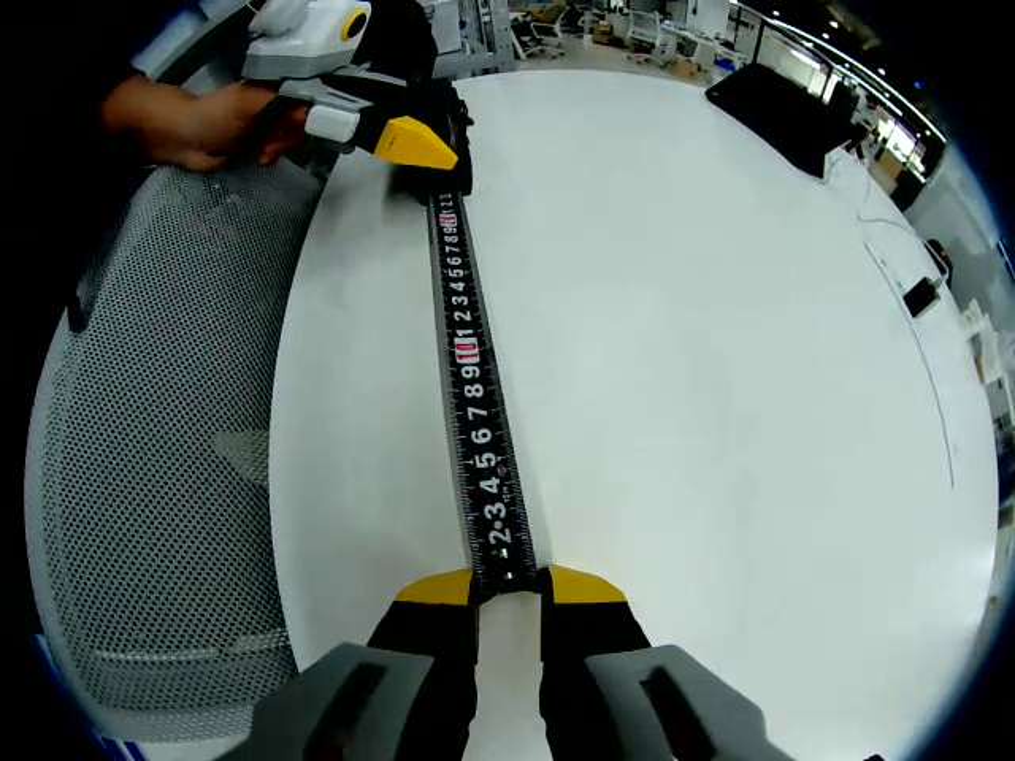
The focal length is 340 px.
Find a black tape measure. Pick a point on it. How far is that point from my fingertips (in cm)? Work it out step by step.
Where the fingertips would meet: pixel (520, 555), depth: about 12.5 cm
Black tape measure: pixel (487, 484), depth: about 11.9 cm
Ahead = object depth - fingertip depth = 11.9 - 12.5 = -0.6 cm
Right of the fingertips: about -1.2 cm
Down from the fingertips: about -3.2 cm
Total distance = sqrt(ahead^2 + right^2 + down^2) = sqrt((-0.6)^2 + (-1.2)^2 + (-3.2)^2) = 3.5 cm
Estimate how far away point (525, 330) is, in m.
0.16
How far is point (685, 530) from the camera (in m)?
0.13
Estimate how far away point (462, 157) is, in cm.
17.6
